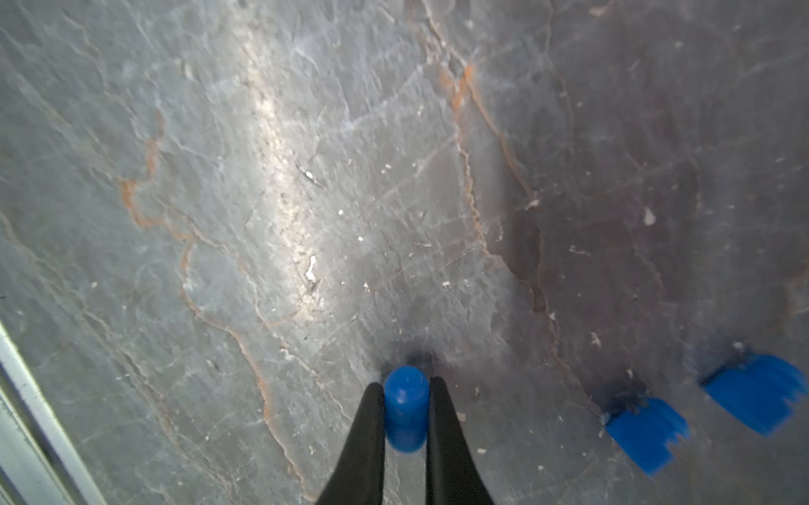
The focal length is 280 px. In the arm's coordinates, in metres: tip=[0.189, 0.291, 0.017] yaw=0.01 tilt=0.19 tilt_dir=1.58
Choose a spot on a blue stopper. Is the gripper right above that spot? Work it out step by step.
Blue stopper: pixel (406, 410)
Going straight down, the gripper lands at: (400, 406)
Gap right in the image ~ 0.002 m
Gap up in the image ~ 0.008 m
Image right, in the arm's axes = (cos(yaw), sin(yaw)) = (cos(0.01), sin(0.01)) = (1.000, 0.010)
Image up, in the arm's axes = (-sin(yaw), cos(yaw)) = (-0.010, 1.000)
Move = gap right * image right + gap up * image up = 0.002 * (1.000, 0.010) + 0.008 * (-0.010, 1.000) = (0.002, 0.008) m
New position = tip + move = (0.189, 0.291) + (0.002, 0.008) = (0.191, 0.299) m
Distance to move = sqrt(0.002**2 + 0.008**2) = 0.008 m
Lined up (within 0.02 m)? 0.008 < 0.02, so yes
